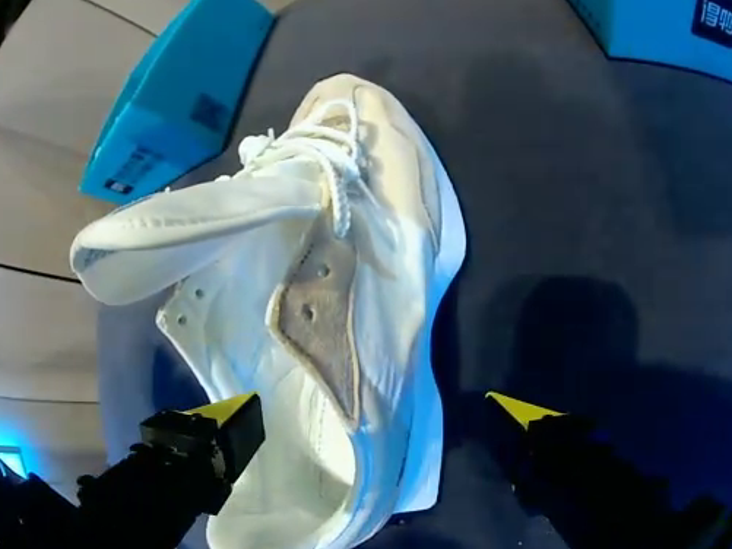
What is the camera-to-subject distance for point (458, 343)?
16.5cm

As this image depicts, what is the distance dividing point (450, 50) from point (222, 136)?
277 millimetres

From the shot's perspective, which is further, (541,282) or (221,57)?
(221,57)

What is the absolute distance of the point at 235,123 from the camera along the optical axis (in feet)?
1.094

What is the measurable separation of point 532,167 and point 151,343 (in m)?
0.483

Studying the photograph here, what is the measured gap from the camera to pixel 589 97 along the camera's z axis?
14.3 cm

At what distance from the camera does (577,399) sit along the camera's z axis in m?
0.126

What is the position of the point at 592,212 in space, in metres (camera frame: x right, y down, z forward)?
(0.128, -0.037, 0.138)

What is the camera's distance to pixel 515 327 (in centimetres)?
15.1

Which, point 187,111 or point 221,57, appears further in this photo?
point 221,57

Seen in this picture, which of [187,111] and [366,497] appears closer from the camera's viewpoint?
[366,497]

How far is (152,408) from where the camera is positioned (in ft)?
1.112

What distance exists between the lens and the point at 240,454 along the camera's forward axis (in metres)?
0.078

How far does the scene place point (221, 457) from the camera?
6.6 centimetres

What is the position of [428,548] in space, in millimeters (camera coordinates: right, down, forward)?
(41, 183, 142)

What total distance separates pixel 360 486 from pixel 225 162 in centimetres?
35.3

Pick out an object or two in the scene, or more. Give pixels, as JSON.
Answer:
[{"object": "white shoe", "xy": [325, 294]}]

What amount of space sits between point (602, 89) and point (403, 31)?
0.629ft
